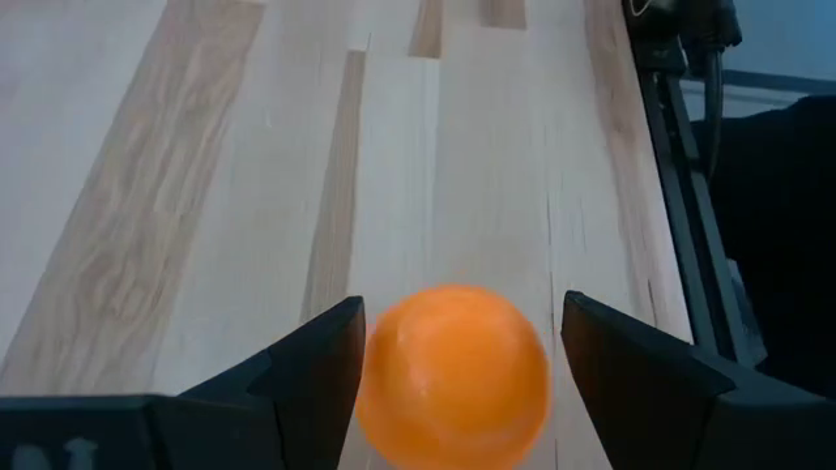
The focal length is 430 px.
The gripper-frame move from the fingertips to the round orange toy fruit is 3 millimetres left, 14 millimetres down and 15 millimetres back.
